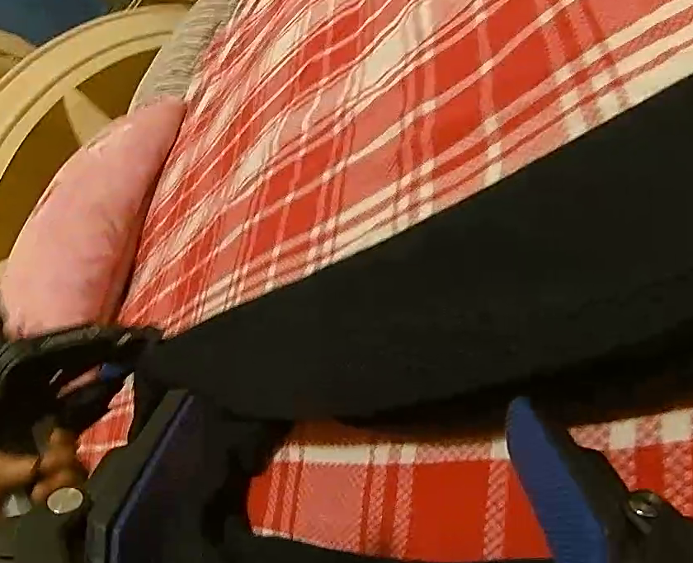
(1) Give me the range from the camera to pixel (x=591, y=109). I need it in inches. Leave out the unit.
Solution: 5.8
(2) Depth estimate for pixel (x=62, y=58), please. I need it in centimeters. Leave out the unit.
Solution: 128.2
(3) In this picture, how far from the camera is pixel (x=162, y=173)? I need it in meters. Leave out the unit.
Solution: 0.844
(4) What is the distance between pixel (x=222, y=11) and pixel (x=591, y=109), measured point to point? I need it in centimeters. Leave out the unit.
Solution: 124.8
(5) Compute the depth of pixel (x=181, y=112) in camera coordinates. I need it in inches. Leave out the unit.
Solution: 36.8
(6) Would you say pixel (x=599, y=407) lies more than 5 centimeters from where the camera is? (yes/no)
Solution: Yes
